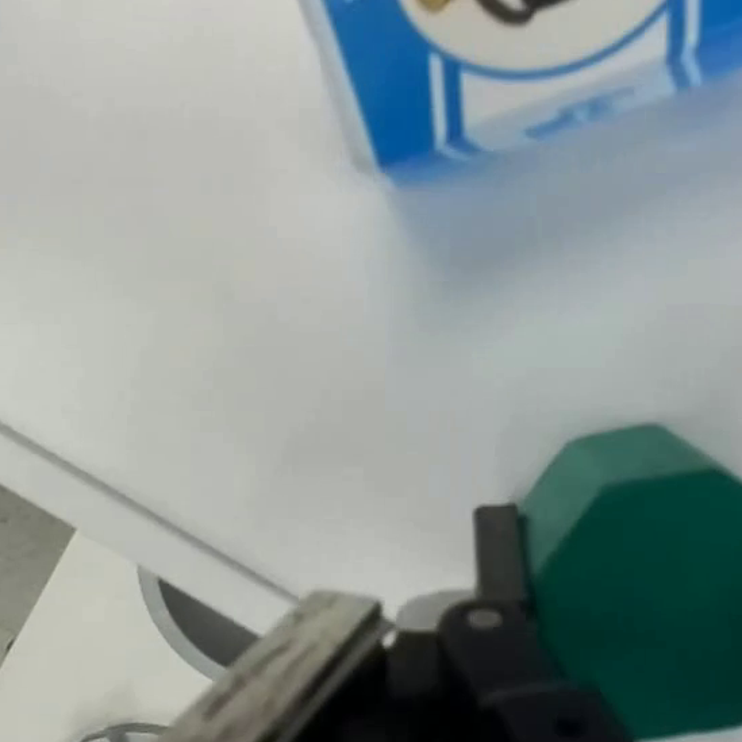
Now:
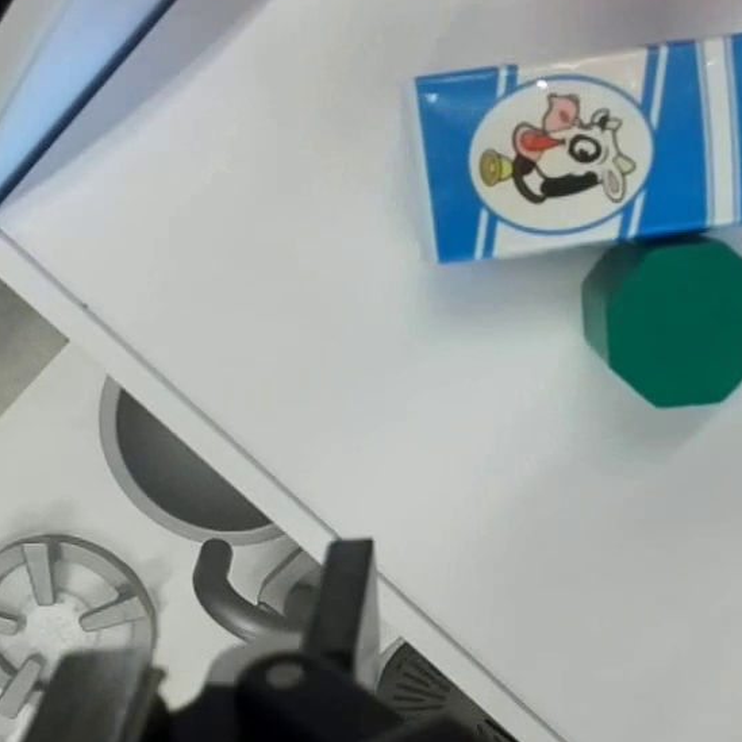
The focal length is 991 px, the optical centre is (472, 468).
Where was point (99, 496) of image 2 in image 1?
[158, 672]
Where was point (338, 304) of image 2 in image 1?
[243, 265]
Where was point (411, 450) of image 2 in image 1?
[405, 460]
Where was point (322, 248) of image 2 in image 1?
[198, 186]
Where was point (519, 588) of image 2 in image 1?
hidden
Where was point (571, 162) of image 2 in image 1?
out of view
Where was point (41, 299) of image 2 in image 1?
out of view
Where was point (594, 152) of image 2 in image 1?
out of view
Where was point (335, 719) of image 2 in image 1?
on the gripper
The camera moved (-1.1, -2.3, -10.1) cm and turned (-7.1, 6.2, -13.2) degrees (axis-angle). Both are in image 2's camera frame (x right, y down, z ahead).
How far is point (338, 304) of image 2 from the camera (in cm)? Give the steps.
In image 1: (243, 265)
Lens distortion: small
With the camera's turn undone = (243, 265) rotated by (7.1, -6.2, 13.2) degrees = (188, 62)
Shift in y = 62 - 304 = -242 px
Pixels from centre = 62 - 468 = -406 px
Depth = (focal length * move down - pixels from centre * move ahead) / shift = (991 * (-2.3) - (-406) * (-10.1)) / (-242) = (-2279.3 - 4100.6) / (-242) = -6379.9 / (-242) = 26.4 cm
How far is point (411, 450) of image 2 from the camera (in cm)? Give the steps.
In image 1: (405, 460)
Lens distortion: small
With the camera's turn undone = (405, 460) rotated by (7.1, -6.2, 13.2) degrees = (314, 308)
Shift in y = 308 - 450 = -142 px
Pixels from centre = 308 - 468 = -160 px
Depth = (focal length * move down - pixels from centre * move ahead) / shift = (991 * (-2.3) - (-160) * (-10.1)) / (-142) = (-2279.3 - 1616) / (-142) = -3895.3 / (-142) = 27.4 cm
